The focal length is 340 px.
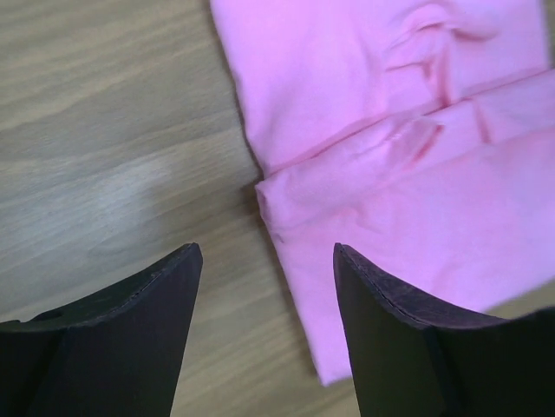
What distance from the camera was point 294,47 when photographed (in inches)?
8.08

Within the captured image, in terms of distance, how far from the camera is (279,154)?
0.215 metres

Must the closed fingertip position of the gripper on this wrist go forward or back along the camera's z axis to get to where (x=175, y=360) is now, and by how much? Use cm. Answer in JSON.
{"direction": "back", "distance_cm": 3.3}

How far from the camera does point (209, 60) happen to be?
201 mm

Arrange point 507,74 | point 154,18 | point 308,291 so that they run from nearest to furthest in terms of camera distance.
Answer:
1. point 154,18
2. point 308,291
3. point 507,74

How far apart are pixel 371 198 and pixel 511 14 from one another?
0.174 meters

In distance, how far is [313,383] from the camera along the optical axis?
0.246 m

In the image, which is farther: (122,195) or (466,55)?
(466,55)

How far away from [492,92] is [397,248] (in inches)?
5.20

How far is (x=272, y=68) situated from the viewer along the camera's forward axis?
20.4cm

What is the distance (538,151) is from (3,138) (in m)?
0.365

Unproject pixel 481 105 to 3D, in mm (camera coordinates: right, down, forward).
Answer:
(142, -76, 237)

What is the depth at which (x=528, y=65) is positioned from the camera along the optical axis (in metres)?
0.256

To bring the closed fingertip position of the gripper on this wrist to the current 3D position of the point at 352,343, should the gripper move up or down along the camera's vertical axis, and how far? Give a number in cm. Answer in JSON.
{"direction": "down", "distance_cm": 2.9}

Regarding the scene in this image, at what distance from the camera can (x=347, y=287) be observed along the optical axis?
4.89 inches

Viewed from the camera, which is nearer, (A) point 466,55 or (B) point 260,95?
(B) point 260,95

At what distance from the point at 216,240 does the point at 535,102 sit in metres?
0.256

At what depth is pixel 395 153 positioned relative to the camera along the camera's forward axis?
0.207m

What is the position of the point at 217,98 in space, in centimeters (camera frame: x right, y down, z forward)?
(-3.8, -6.9, 20.5)

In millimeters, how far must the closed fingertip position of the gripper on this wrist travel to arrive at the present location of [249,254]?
75

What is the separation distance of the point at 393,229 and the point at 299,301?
8.2cm

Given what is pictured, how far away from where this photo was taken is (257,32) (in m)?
0.199

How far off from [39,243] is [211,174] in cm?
10.5

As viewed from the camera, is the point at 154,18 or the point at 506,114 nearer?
the point at 154,18

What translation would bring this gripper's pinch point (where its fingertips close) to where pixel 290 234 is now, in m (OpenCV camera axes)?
(0.012, -0.002, 0.073)

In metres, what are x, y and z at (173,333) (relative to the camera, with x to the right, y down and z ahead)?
(-0.036, 0.040, 0.114)

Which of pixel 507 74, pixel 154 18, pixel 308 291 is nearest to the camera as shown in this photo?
pixel 154 18
